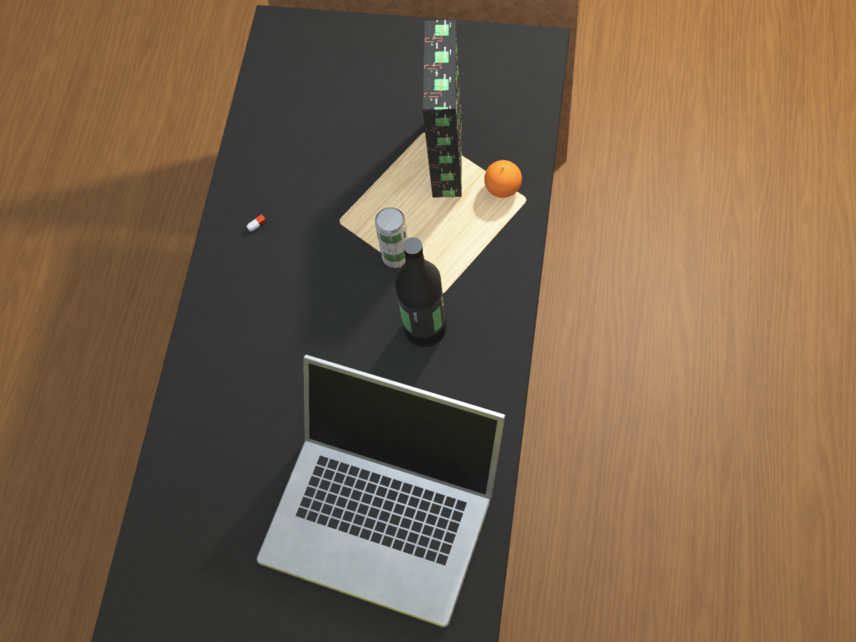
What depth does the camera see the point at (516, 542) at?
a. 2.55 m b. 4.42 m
a
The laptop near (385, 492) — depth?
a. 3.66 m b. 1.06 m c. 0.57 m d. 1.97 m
d
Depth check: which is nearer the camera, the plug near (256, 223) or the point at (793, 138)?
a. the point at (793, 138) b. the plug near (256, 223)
b
